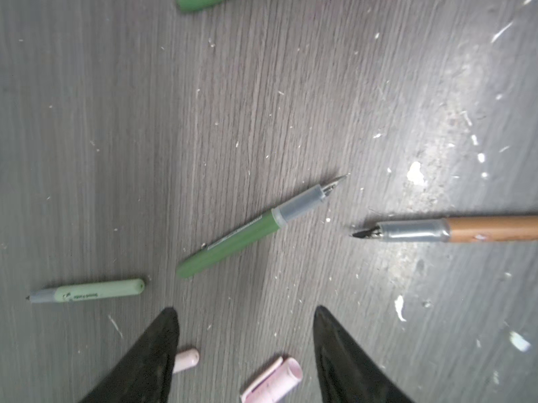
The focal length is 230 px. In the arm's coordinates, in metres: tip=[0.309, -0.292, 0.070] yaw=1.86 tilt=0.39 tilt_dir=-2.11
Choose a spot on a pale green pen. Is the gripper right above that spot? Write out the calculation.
Pale green pen: pixel (90, 291)
Spot straight below the gripper: (264, 259)
Offset right in the image: about -0.136 m
Offset up in the image: about -0.036 m
Image right, in the arm's axes = (cos(yaw), sin(yaw)) = (cos(1.86), sin(1.86)) = (-0.285, 0.958)
Image up, in the arm's axes = (-sin(yaw), cos(yaw)) = (-0.958, -0.285)
Move = offset right * image right + offset up * image up = -0.136 * (-0.285, 0.958) + (-0.036) * (-0.958, -0.285) = (0.073, -0.120) m
Goal = tip + move = (0.309, -0.292) + (0.073, -0.120) = (0.382, -0.412) m
Length of the move = sqrt(0.073^2 + (-0.120)^2) = 0.140 m
Lined up (within 0.02 m)? 0.140 >= 0.02, so no
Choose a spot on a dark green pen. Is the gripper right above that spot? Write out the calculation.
Dark green pen: pixel (247, 232)
Spot straight below the gripper: (264, 259)
Offset right in the image: about -0.009 m
Offset up in the image: about 0.019 m
Image right, in the arm's axes = (cos(yaw), sin(yaw)) = (cos(1.86), sin(1.86)) = (-0.285, 0.958)
Image up, in the arm's axes = (-sin(yaw), cos(yaw)) = (-0.958, -0.285)
Move = offset right * image right + offset up * image up = -0.009 * (-0.285, 0.958) + 0.019 * (-0.958, -0.285) = (-0.016, -0.014) m
Goal = tip + move = (0.309, -0.292) + (-0.016, -0.014) = (0.293, -0.306) m
Length of the move = sqrt((-0.016)^2 + (-0.014)^2) = 0.021 m
Lined up (within 0.02 m)? 0.021 >= 0.02, so no
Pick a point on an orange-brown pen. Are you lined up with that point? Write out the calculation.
Orange-brown pen: pixel (471, 228)
Spot straight below the gripper: (264, 259)
Offset right in the image: about 0.103 m
Offset up in the image: about 0.030 m
Image right, in the arm's axes = (cos(yaw), sin(yaw)) = (cos(1.86), sin(1.86)) = (-0.285, 0.958)
Image up, in the arm's axes = (-sin(yaw), cos(yaw)) = (-0.958, -0.285)
Move = offset right * image right + offset up * image up = 0.103 * (-0.285, 0.958) + 0.030 * (-0.958, -0.285) = (-0.058, 0.090) m
Goal = tip + move = (0.309, -0.292) + (-0.058, 0.090) = (0.251, -0.202) m
Length of the move = sqrt((-0.058)^2 + 0.090^2) = 0.107 m
Lined up (within 0.02 m)? 0.107 >= 0.02, so no
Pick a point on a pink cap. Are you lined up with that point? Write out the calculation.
Pink cap: pixel (272, 382)
Spot straight below the gripper: (264, 259)
Offset right in the image: about 0.007 m
Offset up in the image: about -0.082 m
Image right, in the arm's axes = (cos(yaw), sin(yaw)) = (cos(1.86), sin(1.86)) = (-0.285, 0.958)
Image up, in the arm's axes = (-sin(yaw), cos(yaw)) = (-0.958, -0.285)
Move = offset right * image right + offset up * image up = 0.007 * (-0.285, 0.958) + (-0.082) * (-0.958, -0.285) = (0.077, 0.030) m
Goal = tip + move = (0.309, -0.292) + (0.077, 0.030) = (0.386, -0.262) m
Length of the move = sqrt(0.077^2 + 0.030^2) = 0.083 m
Lined up (within 0.02 m)? 0.083 >= 0.02, so no
